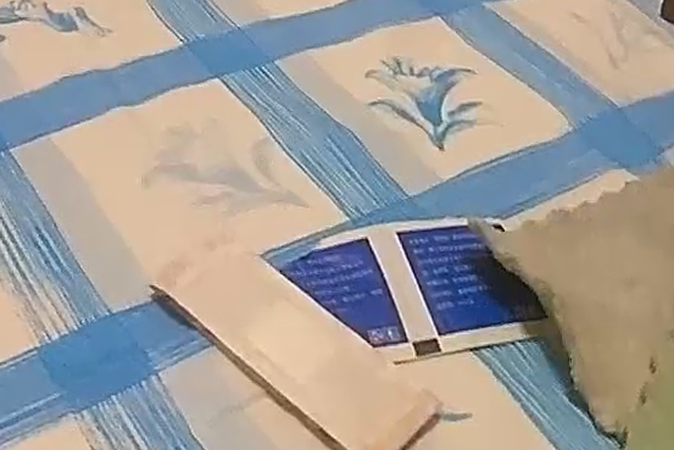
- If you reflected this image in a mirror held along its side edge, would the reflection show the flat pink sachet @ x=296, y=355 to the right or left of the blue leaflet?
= right
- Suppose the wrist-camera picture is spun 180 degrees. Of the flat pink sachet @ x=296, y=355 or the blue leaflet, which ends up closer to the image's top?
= the flat pink sachet
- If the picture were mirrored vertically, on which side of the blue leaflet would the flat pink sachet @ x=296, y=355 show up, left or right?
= left
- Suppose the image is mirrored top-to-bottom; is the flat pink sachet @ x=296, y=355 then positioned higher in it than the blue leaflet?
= yes
